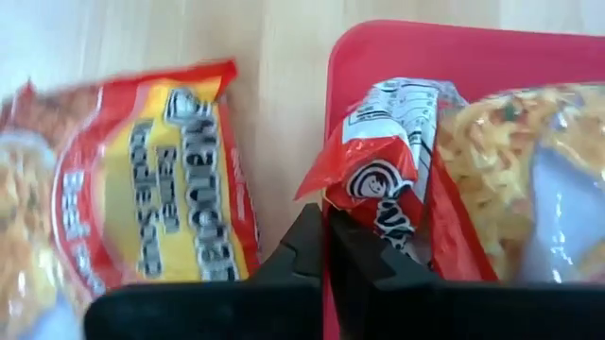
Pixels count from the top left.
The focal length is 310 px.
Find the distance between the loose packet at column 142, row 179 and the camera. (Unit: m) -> Roughly 0.125 m.
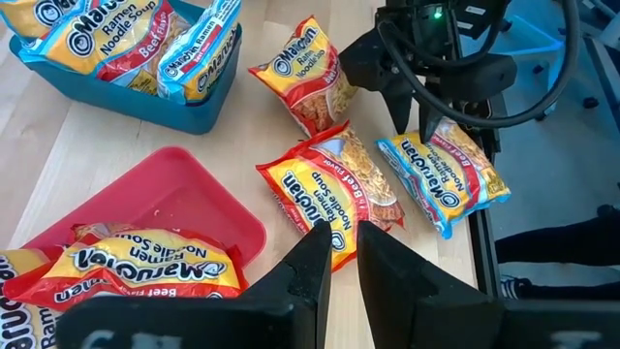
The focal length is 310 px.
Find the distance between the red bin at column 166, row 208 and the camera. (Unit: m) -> Roughly 0.314 m.
